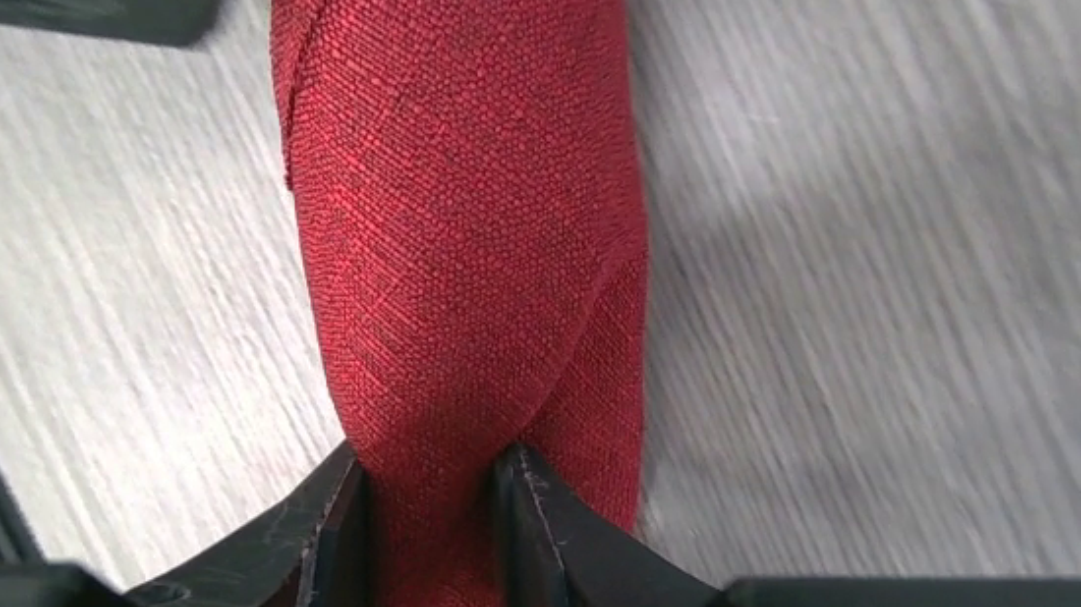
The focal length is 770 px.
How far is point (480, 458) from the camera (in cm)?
12.6
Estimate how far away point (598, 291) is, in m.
0.123
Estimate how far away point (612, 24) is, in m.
0.117
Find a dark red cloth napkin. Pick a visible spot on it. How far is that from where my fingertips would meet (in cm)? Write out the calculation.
Where the fingertips would meet: at (440, 461), depth ≈ 14.9 cm
Dark red cloth napkin: at (449, 34), depth ≈ 10.4 cm
Ahead = object depth − fingertip depth = 10.4 − 14.9 = -4.5 cm
Right of the fingertips ≈ 0.2 cm
Down from the fingertips ≈ -6.3 cm
Straight-line distance = √(ahead² + right² + down²) = √((-4.5)² + 0.2² + (-6.3)²) = 7.7 cm
